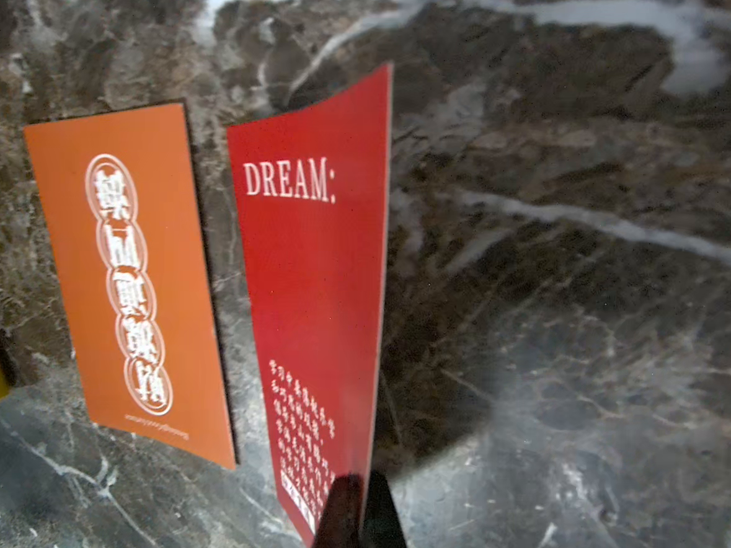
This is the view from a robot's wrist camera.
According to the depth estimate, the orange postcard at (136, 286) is 18.2 cm from the camera.
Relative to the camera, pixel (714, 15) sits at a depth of 8.5 cm.
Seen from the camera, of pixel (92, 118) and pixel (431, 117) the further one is pixel (92, 118).
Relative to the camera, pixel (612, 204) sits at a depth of 10.1 cm.
